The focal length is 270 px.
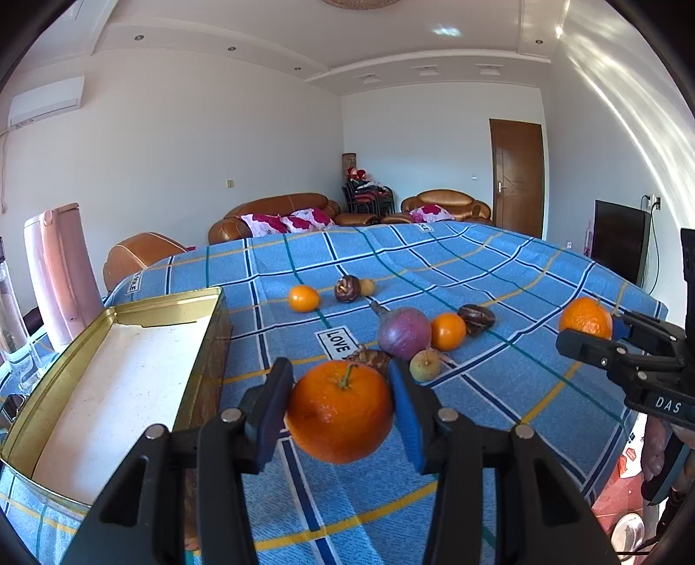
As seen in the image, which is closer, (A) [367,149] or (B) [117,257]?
(B) [117,257]

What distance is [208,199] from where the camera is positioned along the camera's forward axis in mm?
2471

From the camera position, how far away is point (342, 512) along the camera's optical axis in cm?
11.1

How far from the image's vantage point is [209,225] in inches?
100.21

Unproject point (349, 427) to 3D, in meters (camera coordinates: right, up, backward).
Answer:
(0.004, -0.048, -0.091)

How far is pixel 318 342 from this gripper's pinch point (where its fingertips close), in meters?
0.148

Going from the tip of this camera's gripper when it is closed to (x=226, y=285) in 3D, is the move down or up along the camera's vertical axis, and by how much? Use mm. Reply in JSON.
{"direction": "up", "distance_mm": 55}

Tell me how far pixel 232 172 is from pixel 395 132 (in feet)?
9.220

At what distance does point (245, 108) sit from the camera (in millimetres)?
2513

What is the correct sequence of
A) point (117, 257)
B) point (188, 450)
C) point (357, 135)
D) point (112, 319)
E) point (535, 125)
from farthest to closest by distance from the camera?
point (357, 135) → point (535, 125) → point (117, 257) → point (112, 319) → point (188, 450)

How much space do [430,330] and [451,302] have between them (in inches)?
5.05

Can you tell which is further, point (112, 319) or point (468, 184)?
point (468, 184)

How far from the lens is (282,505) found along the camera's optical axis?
11.6 centimetres

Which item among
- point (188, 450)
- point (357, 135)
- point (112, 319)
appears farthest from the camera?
point (357, 135)

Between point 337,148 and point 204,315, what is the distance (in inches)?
183.51

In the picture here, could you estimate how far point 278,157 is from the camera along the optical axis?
124.25 inches

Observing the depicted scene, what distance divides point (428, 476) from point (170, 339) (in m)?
0.309

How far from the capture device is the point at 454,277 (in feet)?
1.379

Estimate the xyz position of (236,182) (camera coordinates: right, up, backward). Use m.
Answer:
(-1.197, 1.335, -2.731)

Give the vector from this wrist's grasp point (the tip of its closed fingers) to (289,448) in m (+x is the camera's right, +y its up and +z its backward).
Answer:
(-0.033, -0.067, -0.026)

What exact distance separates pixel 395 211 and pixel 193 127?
335.8 centimetres

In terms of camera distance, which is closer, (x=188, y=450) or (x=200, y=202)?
(x=188, y=450)

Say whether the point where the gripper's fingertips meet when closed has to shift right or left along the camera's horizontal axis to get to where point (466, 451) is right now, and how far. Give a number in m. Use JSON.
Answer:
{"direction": "right", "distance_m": 0.036}

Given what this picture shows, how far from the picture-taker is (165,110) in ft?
5.644

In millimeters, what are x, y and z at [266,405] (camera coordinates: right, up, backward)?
(-25, -37, -83)

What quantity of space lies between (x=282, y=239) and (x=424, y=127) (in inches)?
169.80

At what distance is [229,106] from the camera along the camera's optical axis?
2318 millimetres
